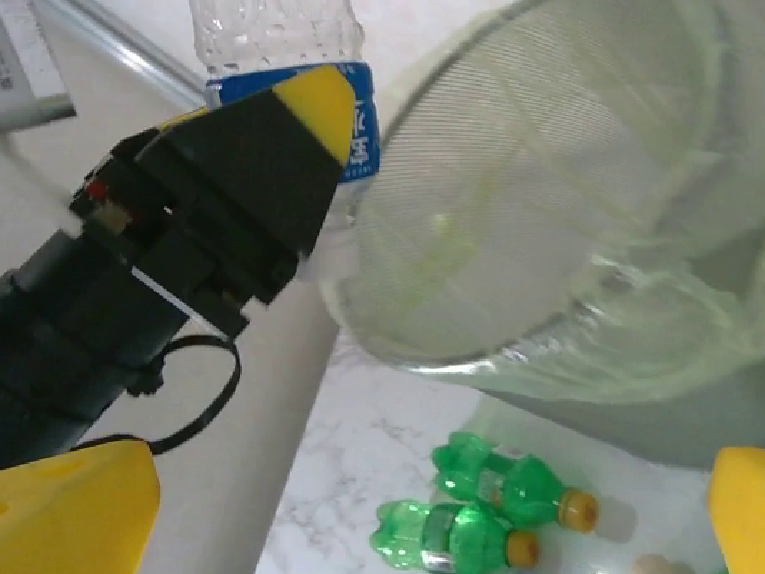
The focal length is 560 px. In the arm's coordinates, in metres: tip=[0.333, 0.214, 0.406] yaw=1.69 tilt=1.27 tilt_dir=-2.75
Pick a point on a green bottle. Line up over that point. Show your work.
Green bottle: pixel (453, 541)
Spot straight below the gripper: below the image
Error right in the image ≈ -0.270 m
Error up in the image ≈ 0.108 m
Image right, in the arm's axes = (cos(yaw), sin(yaw)) = (cos(1.69), sin(1.69)) = (-0.119, 0.993)
Image up, in the arm's axes = (-sin(yaw), cos(yaw)) = (-0.993, -0.119)
Move = error right × image right + error up × image up = -0.270 × (-0.119, 0.993) + 0.108 × (-0.993, -0.119) = (-0.075, -0.281) m
Target = tip + move = (0.333, 0.214) + (-0.075, -0.281) = (0.258, -0.067) m
Distance to move = √((-0.075)² + (-0.281)²) = 0.291 m
Lined up before moving (within 0.02 m)? 0.291 ≥ 0.02, so no
